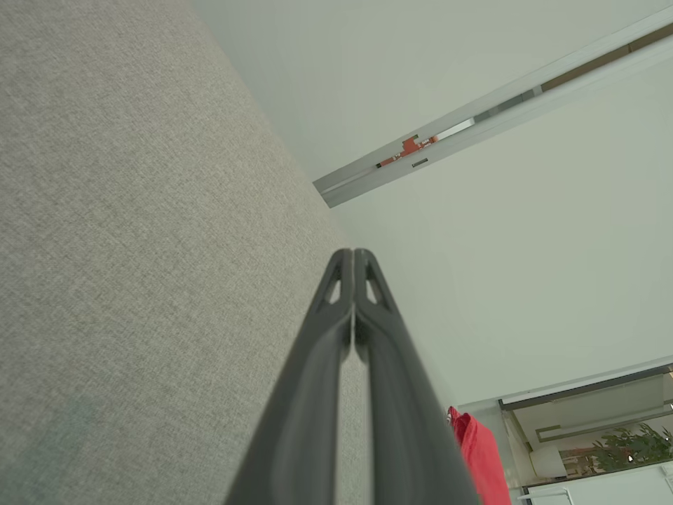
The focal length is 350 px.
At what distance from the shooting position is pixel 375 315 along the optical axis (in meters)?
0.08

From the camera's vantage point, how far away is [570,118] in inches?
26.10

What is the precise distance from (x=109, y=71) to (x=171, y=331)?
0.17 metres

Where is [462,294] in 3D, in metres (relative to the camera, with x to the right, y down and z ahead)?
(0.358, 0.120, 0.969)

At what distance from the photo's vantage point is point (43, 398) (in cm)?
13.8

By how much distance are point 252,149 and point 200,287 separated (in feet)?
0.57

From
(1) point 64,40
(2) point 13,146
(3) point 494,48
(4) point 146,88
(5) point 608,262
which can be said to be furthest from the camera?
(5) point 608,262

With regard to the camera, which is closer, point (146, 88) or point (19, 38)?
point (19, 38)

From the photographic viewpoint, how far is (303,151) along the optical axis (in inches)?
30.02

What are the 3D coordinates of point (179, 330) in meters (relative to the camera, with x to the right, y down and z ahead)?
(-0.090, 0.045, 0.199)

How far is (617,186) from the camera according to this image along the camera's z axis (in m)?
0.74

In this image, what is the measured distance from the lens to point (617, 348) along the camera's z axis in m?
1.05

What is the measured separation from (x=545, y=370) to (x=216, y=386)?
1.26m

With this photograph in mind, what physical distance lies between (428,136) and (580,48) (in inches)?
12.10

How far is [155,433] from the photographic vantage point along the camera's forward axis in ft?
0.56

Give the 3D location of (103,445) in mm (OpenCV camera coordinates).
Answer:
(-104, 86, 151)

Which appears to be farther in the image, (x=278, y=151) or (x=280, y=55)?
(x=280, y=55)

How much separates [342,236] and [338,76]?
0.38 m

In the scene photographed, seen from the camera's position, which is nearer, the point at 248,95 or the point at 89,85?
the point at 89,85

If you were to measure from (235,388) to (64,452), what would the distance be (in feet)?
0.31

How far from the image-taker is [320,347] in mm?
72

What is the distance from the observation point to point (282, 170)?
1.266 ft

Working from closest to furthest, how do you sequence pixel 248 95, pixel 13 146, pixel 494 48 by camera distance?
pixel 13 146 < pixel 248 95 < pixel 494 48
